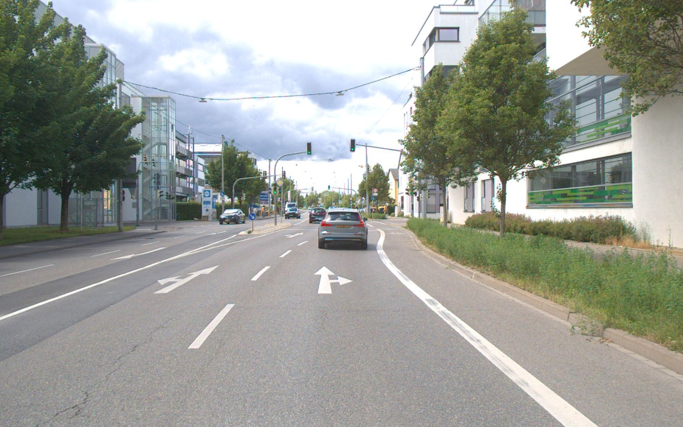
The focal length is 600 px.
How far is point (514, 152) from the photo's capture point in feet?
59.6

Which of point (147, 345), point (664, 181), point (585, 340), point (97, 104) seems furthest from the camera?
point (97, 104)

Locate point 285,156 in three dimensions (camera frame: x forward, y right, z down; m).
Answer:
(47.49, -4.40, -4.28)

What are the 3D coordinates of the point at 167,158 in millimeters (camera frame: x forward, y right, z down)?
(72139, -20716, -6235)

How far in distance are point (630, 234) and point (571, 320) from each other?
15994mm

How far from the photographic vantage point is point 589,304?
343 inches

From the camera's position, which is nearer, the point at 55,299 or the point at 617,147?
the point at 55,299

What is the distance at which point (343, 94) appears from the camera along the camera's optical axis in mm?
41027

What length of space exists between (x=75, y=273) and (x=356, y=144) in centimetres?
3383

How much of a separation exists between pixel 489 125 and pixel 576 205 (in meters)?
14.9

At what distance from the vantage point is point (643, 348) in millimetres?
6680

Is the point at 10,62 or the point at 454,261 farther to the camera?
the point at 10,62

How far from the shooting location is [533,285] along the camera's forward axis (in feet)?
36.8

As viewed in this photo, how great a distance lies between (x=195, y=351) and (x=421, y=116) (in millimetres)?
23550

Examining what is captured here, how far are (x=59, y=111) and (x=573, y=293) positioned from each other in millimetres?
29096

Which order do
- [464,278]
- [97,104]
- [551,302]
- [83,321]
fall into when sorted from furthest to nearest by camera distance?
[97,104], [464,278], [551,302], [83,321]

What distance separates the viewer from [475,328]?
7.91 m

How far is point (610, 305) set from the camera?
8082 millimetres

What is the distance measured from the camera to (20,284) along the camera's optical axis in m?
13.0

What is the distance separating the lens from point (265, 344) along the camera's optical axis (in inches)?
270

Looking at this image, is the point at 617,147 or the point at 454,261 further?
the point at 617,147

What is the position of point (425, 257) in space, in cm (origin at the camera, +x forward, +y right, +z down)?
(1923, 267, 133)

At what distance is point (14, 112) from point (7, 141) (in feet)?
7.67
